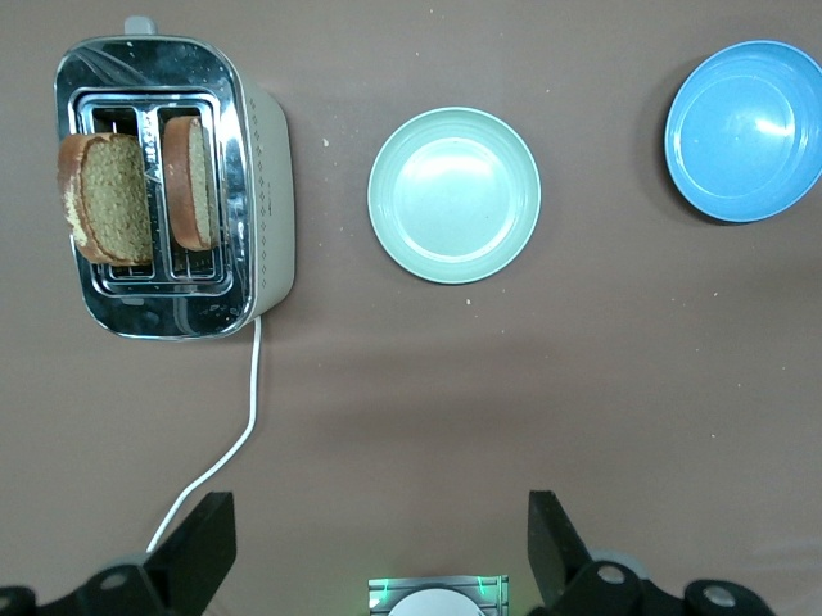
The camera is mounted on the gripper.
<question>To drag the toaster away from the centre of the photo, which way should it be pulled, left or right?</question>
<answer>left</answer>
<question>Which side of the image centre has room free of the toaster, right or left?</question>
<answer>right</answer>
